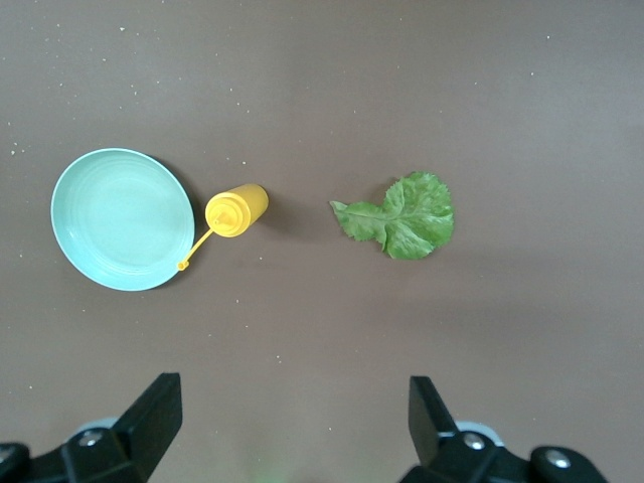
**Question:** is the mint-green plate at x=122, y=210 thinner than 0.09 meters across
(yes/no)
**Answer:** No

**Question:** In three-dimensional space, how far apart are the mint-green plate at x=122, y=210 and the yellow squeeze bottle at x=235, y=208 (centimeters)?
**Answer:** Best guess: 24.6 centimeters.

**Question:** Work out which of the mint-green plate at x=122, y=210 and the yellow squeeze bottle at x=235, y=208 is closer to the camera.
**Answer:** The yellow squeeze bottle is the nearer one.

